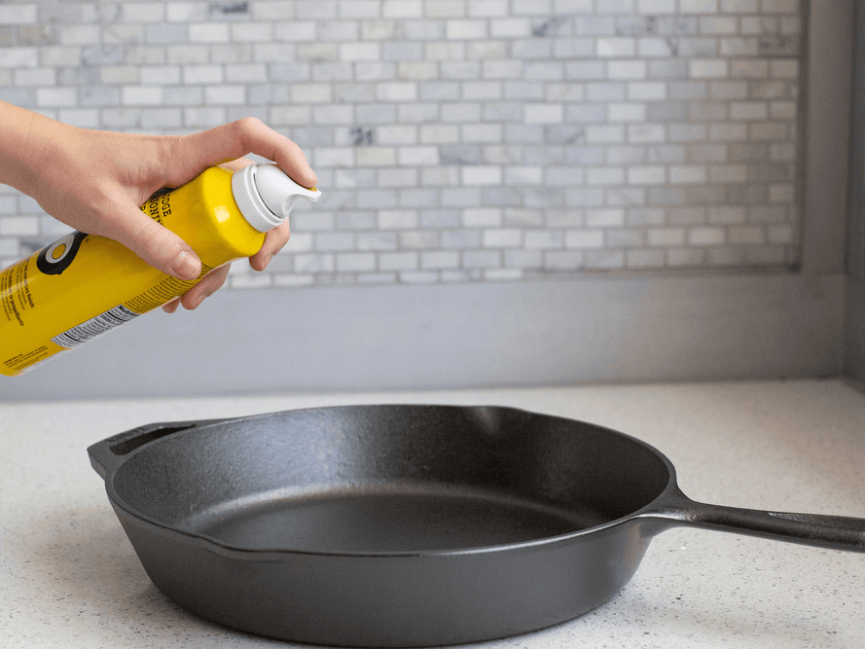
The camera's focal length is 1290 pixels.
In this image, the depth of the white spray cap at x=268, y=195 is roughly 0.658 meters.
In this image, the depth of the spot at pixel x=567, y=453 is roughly 0.774 meters.
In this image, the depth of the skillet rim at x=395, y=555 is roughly 0.571 meters.
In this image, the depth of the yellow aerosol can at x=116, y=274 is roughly 0.685 meters.
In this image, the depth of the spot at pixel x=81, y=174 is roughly 0.662 meters.
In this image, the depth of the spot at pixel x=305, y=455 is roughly 0.818 meters.
